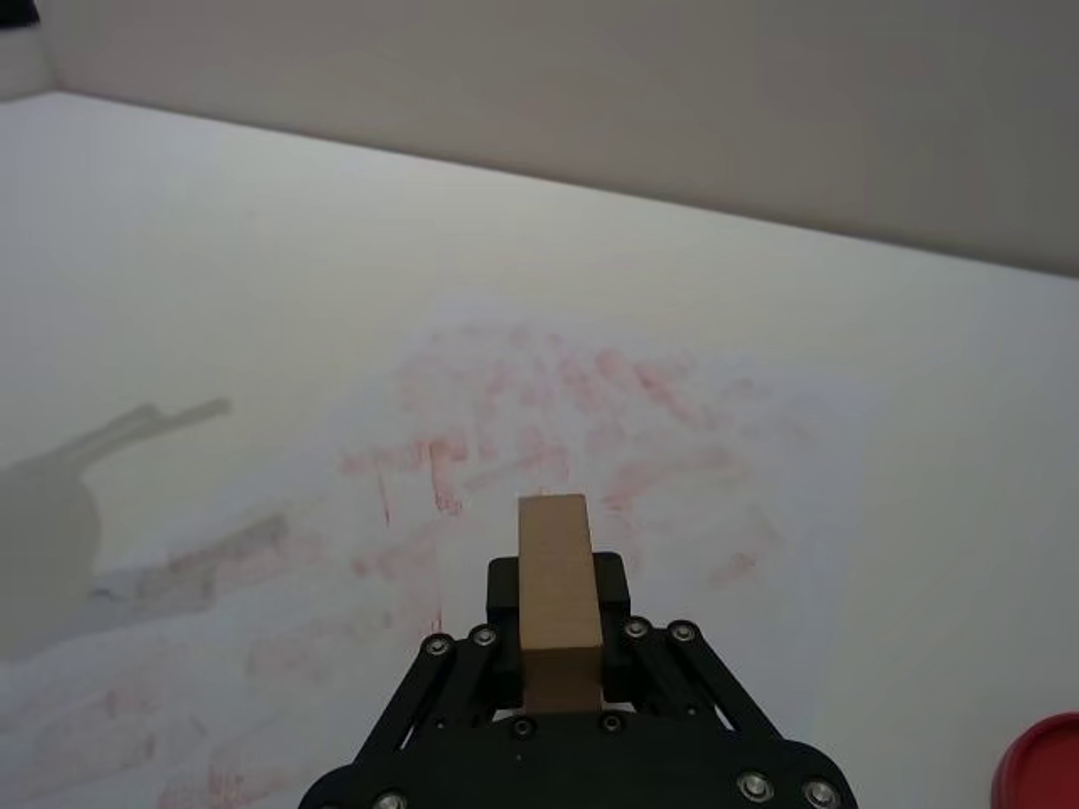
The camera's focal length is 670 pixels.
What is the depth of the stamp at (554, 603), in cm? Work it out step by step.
True size: about 1.9 cm
Edges: (518, 605), (599, 601)
Apparent size = sqrt((599 - 518)^2 + (605 - 601)^2) = 81 px
Depth = focal length * true size / apparent size = 670 * 1.9 / 81 = 15.7 cm
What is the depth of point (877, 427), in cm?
26.3
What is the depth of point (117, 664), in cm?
19.0
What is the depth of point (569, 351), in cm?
30.8
